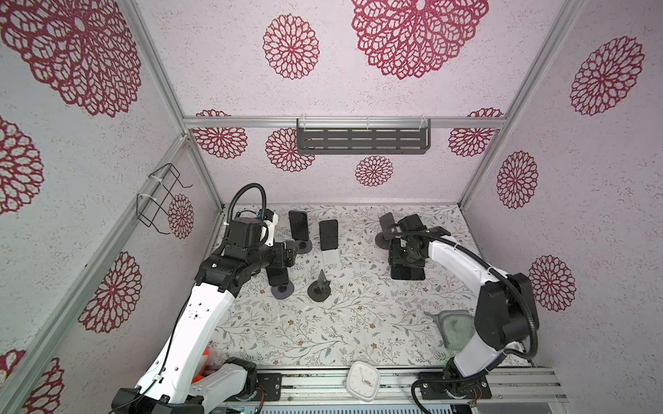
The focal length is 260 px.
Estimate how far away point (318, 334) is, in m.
0.858
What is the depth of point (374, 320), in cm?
88.5
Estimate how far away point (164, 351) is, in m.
0.406
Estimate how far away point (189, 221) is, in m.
1.033
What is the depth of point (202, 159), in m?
1.071
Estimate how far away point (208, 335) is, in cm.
44.9
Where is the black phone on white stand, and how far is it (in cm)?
(329, 227), 95.2 cm
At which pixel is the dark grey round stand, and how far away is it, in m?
(319, 289), 0.880 m
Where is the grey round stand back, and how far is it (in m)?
(300, 246), 1.065 m
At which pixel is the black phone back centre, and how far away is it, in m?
(299, 227), 0.996 m
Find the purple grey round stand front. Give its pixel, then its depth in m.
(284, 291), 0.956 m
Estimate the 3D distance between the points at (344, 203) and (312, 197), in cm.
15.9
